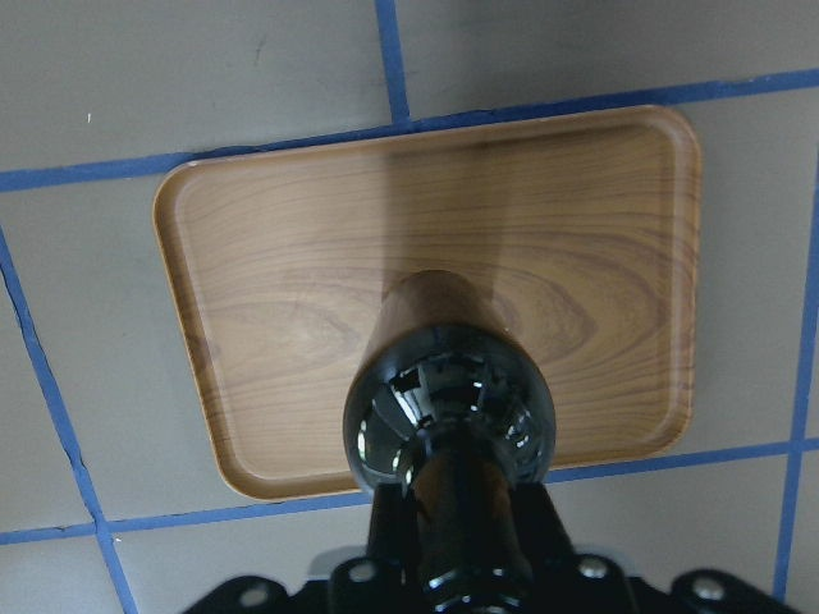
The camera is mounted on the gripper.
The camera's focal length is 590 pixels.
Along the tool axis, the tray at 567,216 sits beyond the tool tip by 0.203 metres.
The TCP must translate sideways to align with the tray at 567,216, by 0.077 metres right.
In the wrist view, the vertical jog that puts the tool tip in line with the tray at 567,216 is 0.090 metres up.
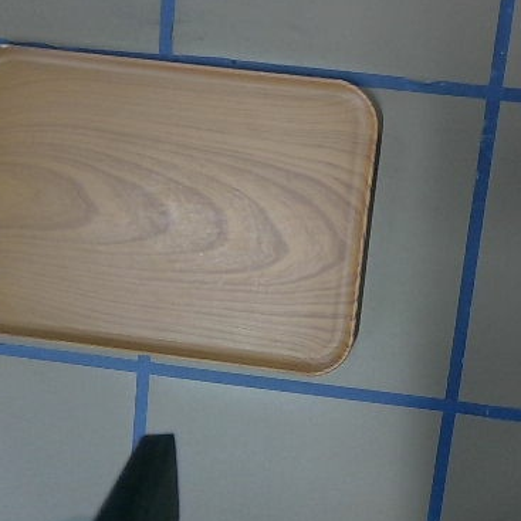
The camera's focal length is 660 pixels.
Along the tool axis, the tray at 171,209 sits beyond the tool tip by 0.348 metres.
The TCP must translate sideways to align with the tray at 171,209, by 0.131 metres left.
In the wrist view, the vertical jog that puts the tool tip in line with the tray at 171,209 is 0.021 metres up.
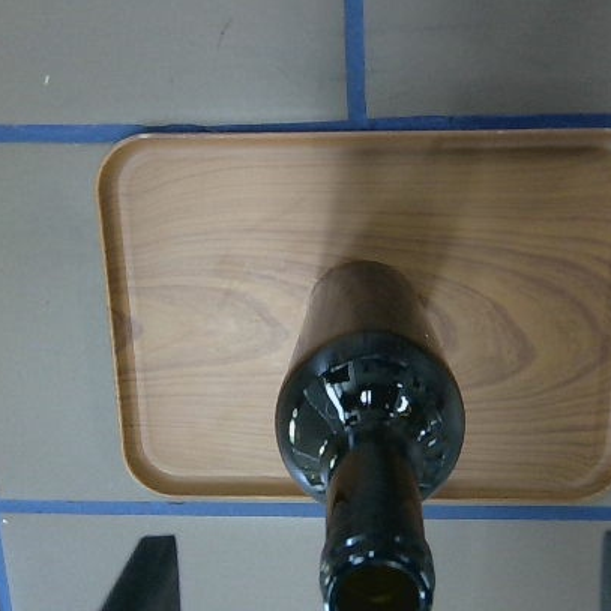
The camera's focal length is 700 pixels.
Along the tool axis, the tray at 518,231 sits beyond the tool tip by 0.249 metres.
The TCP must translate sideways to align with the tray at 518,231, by 0.093 metres right.
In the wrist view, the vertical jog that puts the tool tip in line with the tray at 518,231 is 0.070 metres up.
